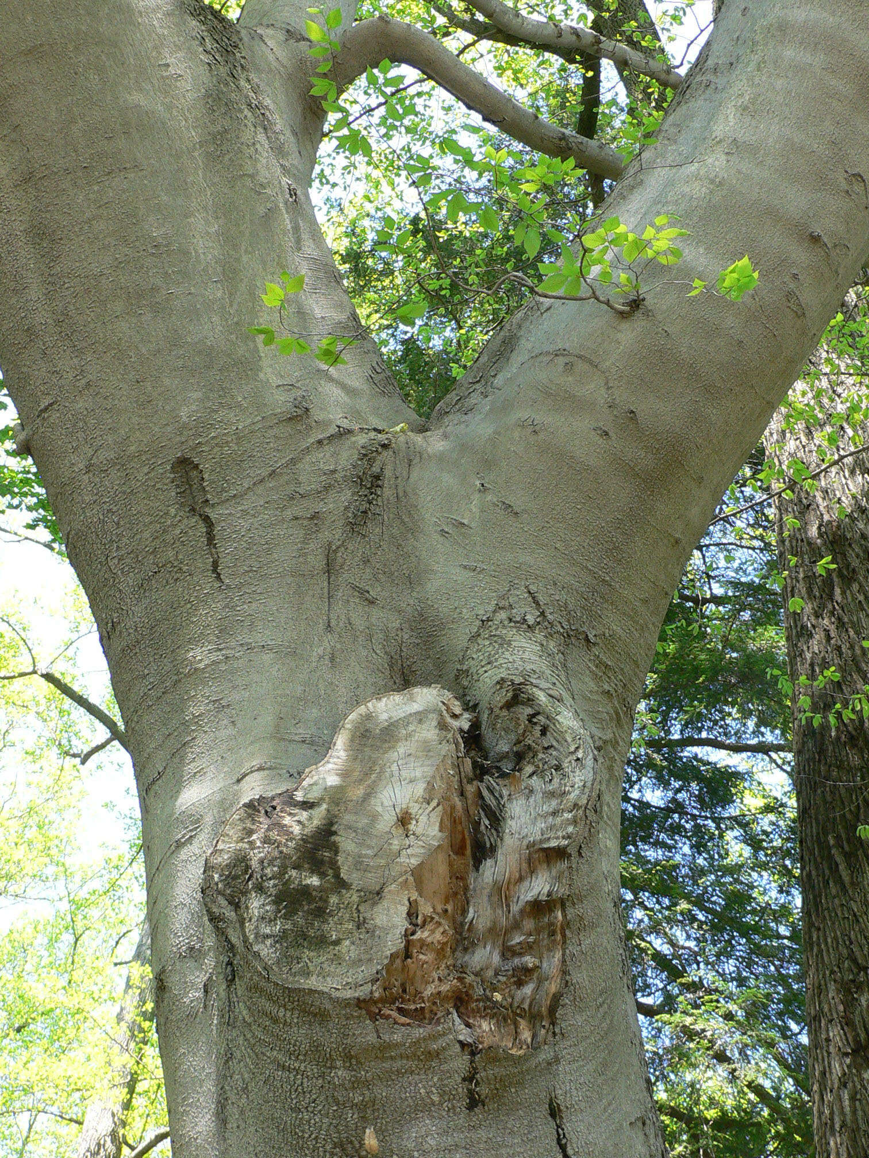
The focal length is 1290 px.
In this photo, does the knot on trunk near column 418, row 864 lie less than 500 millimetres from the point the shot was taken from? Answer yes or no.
no

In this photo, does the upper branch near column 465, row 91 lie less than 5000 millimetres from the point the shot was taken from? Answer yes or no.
yes

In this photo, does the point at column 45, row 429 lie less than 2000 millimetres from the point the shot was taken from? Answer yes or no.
yes

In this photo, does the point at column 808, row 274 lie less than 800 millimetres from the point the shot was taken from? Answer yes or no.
no

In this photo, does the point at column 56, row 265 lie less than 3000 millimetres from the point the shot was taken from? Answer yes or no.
yes

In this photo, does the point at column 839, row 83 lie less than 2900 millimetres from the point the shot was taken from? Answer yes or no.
yes

